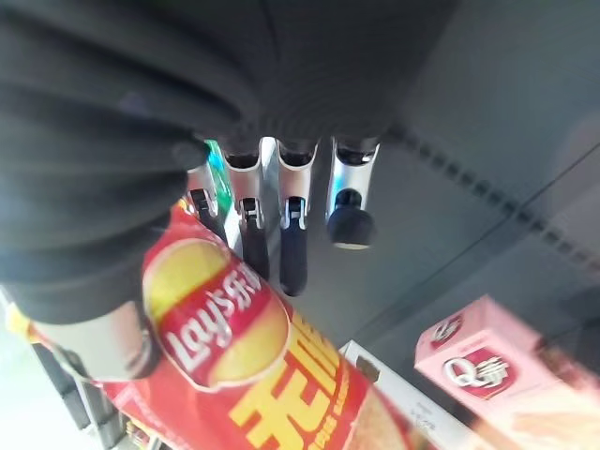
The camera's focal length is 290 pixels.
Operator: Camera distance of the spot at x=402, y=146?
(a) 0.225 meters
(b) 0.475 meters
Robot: (b) 0.475 meters
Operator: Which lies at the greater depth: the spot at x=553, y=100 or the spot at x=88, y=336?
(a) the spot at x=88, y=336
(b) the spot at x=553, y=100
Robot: (b) the spot at x=553, y=100
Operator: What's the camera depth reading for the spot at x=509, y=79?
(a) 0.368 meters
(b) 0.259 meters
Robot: (a) 0.368 meters
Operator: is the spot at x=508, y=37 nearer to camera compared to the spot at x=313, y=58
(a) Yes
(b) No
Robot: (b) No
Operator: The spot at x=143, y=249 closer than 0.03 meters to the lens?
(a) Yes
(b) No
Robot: (b) No
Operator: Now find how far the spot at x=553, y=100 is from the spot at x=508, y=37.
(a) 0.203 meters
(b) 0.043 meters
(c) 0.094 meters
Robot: (c) 0.094 meters
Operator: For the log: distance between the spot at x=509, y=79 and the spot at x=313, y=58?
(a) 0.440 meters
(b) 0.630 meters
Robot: (a) 0.440 meters
